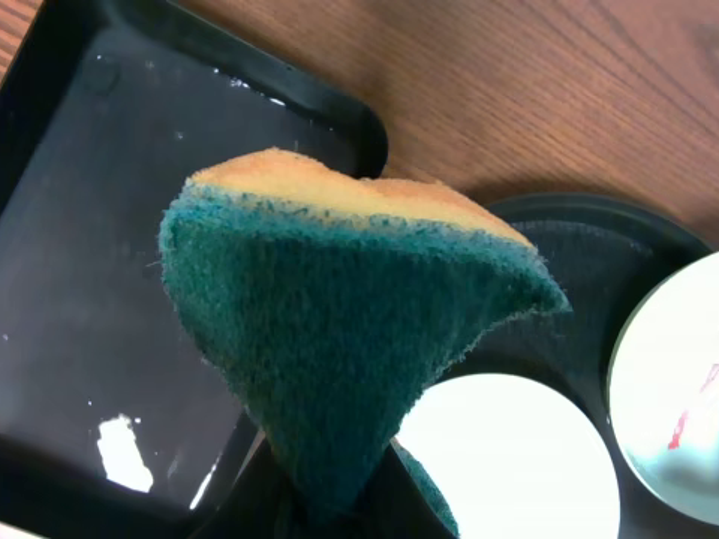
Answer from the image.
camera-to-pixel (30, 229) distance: 0.26 metres
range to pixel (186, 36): 0.26 metres
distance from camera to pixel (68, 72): 0.26 metres
